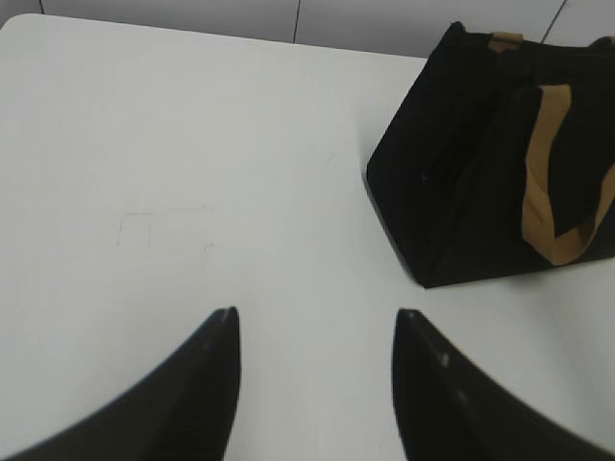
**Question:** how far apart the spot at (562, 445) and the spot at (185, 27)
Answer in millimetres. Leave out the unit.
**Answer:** 811

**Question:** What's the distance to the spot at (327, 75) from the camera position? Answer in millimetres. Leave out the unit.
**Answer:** 672

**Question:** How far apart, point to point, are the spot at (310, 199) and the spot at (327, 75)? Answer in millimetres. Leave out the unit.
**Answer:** 250

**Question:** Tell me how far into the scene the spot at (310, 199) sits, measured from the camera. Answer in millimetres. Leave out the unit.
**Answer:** 502

